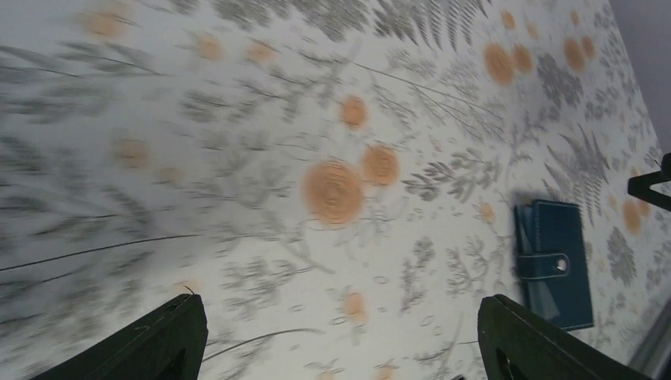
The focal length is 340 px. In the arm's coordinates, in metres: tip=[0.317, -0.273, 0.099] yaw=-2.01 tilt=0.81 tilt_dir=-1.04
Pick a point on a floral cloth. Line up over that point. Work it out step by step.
Floral cloth: pixel (275, 156)
Where the gripper would land: (252, 290)
Gap right in the image ≈ 0.010 m
Gap up in the image ≈ 0.071 m
Image right, in the arm's axes = (cos(yaw), sin(yaw)) = (cos(-2.01), sin(-2.01)) = (-0.425, -0.905)
Image up, in the arm's axes = (-sin(yaw), cos(yaw)) = (0.905, -0.425)
Move = gap right × image right + gap up × image up = 0.010 × (-0.425, -0.905) + 0.071 × (0.905, -0.425) = (0.060, -0.039) m
Goal = tip + move = (0.317, -0.273) + (0.060, -0.039) = (0.377, -0.312) m
Distance to move = √(0.060² + (-0.039)²) = 0.072 m
Lined up to begin with (within 0.02 m)? 0.072 ≥ 0.02, so no
